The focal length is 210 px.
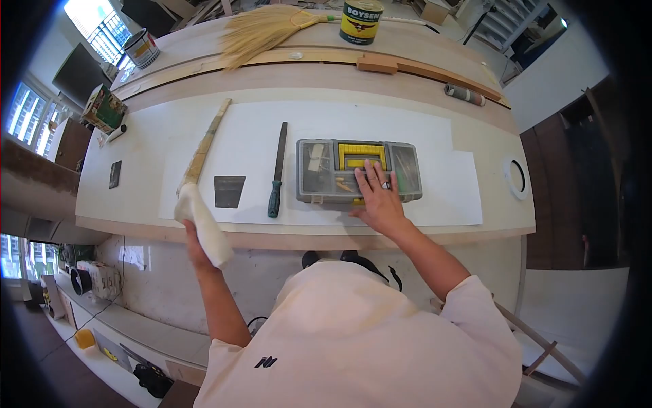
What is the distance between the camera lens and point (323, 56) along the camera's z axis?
0.679 metres

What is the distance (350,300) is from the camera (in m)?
0.301

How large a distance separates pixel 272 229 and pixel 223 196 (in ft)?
0.595

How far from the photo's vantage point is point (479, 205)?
618 millimetres

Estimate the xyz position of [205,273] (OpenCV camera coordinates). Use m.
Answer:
(-0.238, 0.142, 0.379)

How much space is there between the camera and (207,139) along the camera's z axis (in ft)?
1.960

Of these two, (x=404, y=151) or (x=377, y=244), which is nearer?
(x=404, y=151)

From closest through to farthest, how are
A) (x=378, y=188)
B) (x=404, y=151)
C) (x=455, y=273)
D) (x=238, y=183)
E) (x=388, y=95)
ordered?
1. (x=455, y=273)
2. (x=378, y=188)
3. (x=404, y=151)
4. (x=238, y=183)
5. (x=388, y=95)

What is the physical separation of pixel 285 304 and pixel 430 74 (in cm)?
96.0

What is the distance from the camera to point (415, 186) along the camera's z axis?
0.495 m

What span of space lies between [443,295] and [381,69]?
0.778 m

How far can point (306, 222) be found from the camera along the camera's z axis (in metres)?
0.583

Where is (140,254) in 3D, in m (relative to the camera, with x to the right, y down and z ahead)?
(-1.512, 0.413, 1.256)

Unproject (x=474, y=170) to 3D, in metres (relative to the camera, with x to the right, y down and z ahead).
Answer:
(0.609, -0.138, 0.646)

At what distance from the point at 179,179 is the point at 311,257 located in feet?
3.171

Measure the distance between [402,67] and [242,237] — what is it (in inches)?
33.60

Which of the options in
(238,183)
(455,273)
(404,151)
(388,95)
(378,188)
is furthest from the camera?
(388,95)

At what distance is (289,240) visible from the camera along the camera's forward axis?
0.593 meters

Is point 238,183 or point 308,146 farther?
point 238,183

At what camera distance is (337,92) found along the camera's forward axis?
652 millimetres

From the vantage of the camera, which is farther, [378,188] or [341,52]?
[341,52]

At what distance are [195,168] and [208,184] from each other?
7.1cm

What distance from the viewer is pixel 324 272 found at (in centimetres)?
39.0
